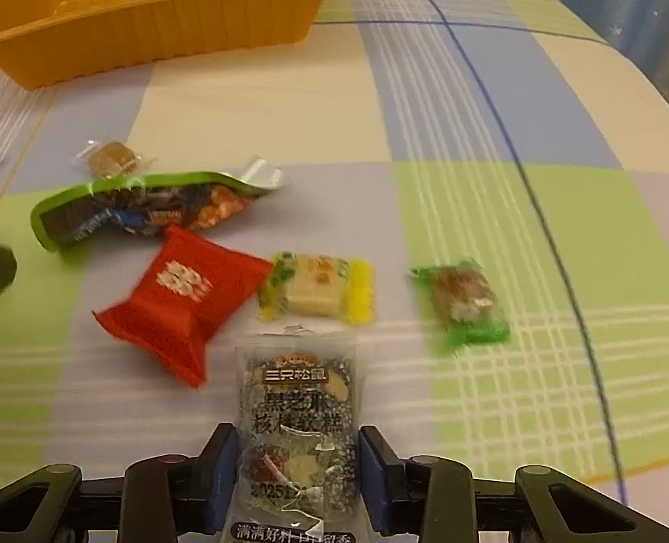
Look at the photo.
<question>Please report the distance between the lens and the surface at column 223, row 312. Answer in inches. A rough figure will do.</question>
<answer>About 7 in</answer>
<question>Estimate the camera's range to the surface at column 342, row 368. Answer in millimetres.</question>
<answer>About 147 mm</answer>
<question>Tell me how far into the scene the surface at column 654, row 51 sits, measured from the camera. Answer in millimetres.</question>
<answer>About 930 mm</answer>
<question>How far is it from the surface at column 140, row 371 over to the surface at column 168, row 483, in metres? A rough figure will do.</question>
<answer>About 0.11 m</answer>
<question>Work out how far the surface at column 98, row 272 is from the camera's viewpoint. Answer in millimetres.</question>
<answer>About 213 mm</answer>
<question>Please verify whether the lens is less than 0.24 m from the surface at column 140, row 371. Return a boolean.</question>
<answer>True</answer>
